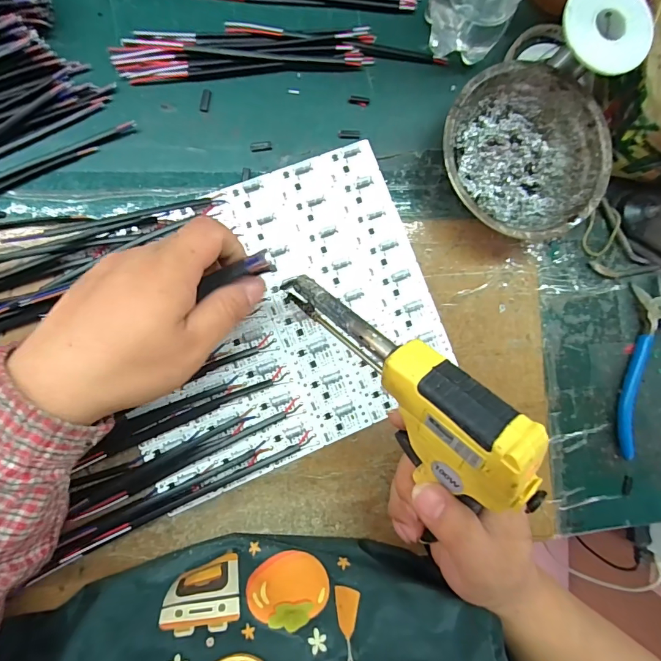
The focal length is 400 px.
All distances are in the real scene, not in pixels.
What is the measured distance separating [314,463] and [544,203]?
0.909 ft

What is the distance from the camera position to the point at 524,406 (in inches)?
12.74

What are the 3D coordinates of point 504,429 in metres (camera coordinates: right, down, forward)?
(0.079, 0.045, 0.180)

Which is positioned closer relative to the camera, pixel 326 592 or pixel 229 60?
pixel 326 592

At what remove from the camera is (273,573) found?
0.253 m

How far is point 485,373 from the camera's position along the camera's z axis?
12.56 inches

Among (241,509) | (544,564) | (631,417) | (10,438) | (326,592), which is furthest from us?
(544,564)

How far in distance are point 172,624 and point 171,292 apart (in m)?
0.183

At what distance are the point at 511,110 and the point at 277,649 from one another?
1.329ft

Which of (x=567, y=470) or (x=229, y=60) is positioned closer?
(x=229, y=60)

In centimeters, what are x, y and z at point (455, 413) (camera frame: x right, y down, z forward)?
(5.9, 3.9, 18.7)

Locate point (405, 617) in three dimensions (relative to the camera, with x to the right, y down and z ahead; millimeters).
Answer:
(45, 174, 241)

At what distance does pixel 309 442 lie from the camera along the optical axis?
29.6cm

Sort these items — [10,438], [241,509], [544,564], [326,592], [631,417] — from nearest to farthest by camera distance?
[10,438]
[326,592]
[241,509]
[631,417]
[544,564]

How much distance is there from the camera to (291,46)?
30.0cm

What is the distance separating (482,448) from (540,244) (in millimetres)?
219

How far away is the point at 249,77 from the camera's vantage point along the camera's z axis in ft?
0.985

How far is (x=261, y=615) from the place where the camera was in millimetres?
230

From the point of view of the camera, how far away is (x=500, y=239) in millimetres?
320

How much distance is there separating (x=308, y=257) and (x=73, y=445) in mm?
188

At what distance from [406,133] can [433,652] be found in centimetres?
35.5

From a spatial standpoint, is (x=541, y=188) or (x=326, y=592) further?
(x=541, y=188)

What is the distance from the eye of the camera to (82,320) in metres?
0.195
